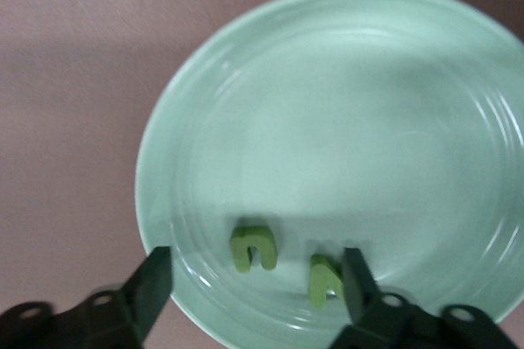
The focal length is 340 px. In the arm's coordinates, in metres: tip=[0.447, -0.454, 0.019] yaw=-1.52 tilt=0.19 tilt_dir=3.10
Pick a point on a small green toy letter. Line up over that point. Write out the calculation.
Small green toy letter: at (245, 237)
Where the gripper would land: (259, 249)
Offset right in the picture ≈ -0.007 m
Offset up in the picture ≈ 0.007 m
Picture right, in the arm's axes = (cos(yaw), sin(yaw)) = (cos(-1.52), sin(-1.52)) = (0.051, -0.999)
Picture up, in the arm's axes = (-sin(yaw), cos(yaw)) = (0.999, 0.051)
Move = offset right × picture right + offset up × picture up = -0.007 × (0.051, -0.999) + 0.007 × (0.999, 0.051) = (0.007, 0.007) m
New position = tip + move = (0.447, -0.454) + (0.007, 0.007) = (0.454, -0.447) m
Distance to move = √(0.007² + 0.007²) = 0.010 m
Lined up before moving (within 0.02 m)? 0.010 < 0.02, so yes
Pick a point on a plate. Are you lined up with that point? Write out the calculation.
Plate: at (373, 117)
Where the gripper would land: (259, 249)
Offset right in the picture ≈ 0.059 m
Offset up in the picture ≈ 0.070 m
Picture right, in the arm's axes = (cos(yaw), sin(yaw)) = (cos(-1.52), sin(-1.52)) = (0.051, -0.999)
Picture up, in the arm's axes = (-sin(yaw), cos(yaw)) = (0.999, 0.051)
Move = offset right × picture right + offset up × picture up = 0.059 × (0.051, -0.999) + 0.070 × (0.999, 0.051) = (0.073, -0.055) m
New position = tip + move = (0.447, -0.454) + (0.073, -0.055) = (0.520, -0.509) m
Distance to move = √(0.073² + (-0.055)²) = 0.091 m
Lined up (within 0.02 m)? 0.091 ≥ 0.02, so no
